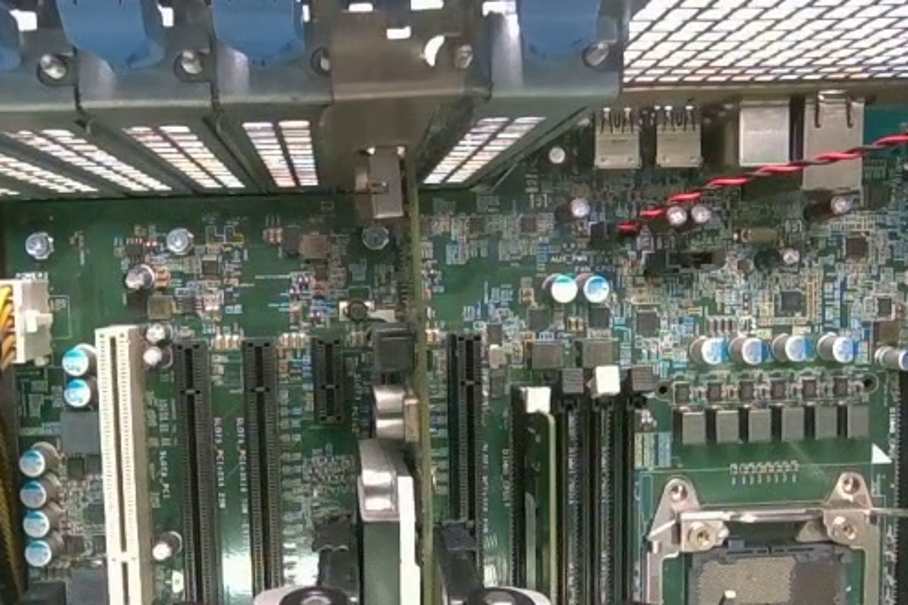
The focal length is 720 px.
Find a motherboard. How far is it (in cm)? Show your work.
Location: (650, 413)
Endpoints: (23, 466), (900, 393)
Size in pixels = √((900 - 23)² + (466 - 393)²) = 880 px
Actual size ≈ 27.0 cm
Distance from the camera = focal length × actual size / size in pixels = 720 × 27.0 / 880 = 22.1 cm
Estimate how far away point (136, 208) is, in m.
0.214
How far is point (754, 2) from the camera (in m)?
0.128
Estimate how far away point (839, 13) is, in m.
0.135
